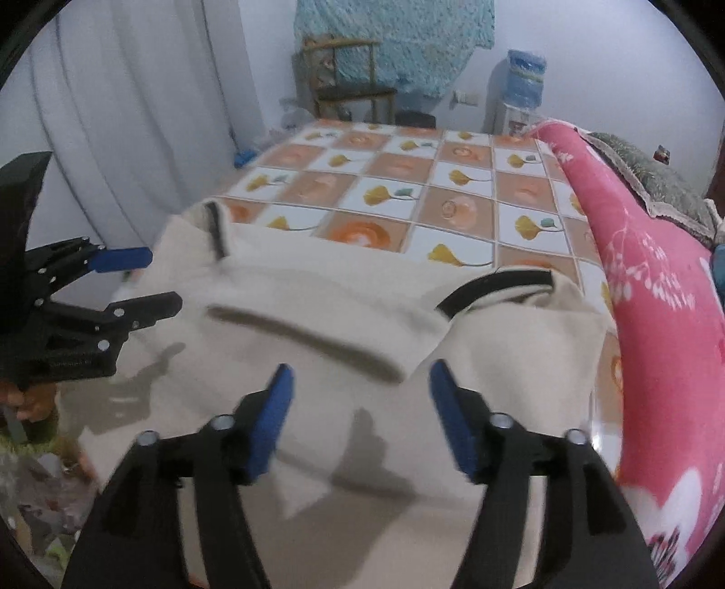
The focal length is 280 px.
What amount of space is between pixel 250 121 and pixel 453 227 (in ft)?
5.699

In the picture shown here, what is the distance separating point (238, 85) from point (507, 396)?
6.326ft

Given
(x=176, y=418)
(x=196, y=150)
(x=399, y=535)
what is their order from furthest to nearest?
(x=196, y=150), (x=176, y=418), (x=399, y=535)

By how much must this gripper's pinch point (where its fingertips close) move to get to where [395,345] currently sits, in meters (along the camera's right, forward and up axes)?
(0.023, 0.054, 0.006)

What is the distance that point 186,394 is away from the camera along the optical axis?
0.185 metres

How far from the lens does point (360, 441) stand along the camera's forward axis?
153 millimetres

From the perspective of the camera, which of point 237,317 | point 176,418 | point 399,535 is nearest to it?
point 399,535

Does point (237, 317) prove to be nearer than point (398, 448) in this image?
No

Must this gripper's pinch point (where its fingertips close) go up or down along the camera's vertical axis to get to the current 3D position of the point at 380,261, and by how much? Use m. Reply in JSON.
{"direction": "up", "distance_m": 0.069}

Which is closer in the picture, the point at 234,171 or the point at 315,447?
the point at 315,447

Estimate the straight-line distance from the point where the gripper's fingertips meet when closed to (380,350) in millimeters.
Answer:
54

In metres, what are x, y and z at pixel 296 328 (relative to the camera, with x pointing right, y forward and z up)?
(-0.045, 0.198, -0.021)

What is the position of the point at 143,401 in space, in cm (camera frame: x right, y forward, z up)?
(-19.1, 18.1, -9.1)

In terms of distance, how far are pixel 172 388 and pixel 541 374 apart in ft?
0.945

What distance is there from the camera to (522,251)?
27.0cm

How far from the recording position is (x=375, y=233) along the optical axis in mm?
303

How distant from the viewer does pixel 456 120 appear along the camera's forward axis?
1553 mm

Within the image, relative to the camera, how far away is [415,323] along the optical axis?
0.193 meters

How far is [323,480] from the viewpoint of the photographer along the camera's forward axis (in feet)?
0.473

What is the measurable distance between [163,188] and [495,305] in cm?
143.2

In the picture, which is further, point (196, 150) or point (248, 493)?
point (196, 150)

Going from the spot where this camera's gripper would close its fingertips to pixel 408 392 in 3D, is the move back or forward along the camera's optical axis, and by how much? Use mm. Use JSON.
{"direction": "forward", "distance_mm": 45}

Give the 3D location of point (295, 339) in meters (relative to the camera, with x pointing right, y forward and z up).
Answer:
(-0.049, 0.211, -0.031)

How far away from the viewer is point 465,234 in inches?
11.56

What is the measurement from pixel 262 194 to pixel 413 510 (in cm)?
41.4

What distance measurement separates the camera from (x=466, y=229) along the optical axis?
0.299 metres

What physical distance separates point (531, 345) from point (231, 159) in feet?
5.582
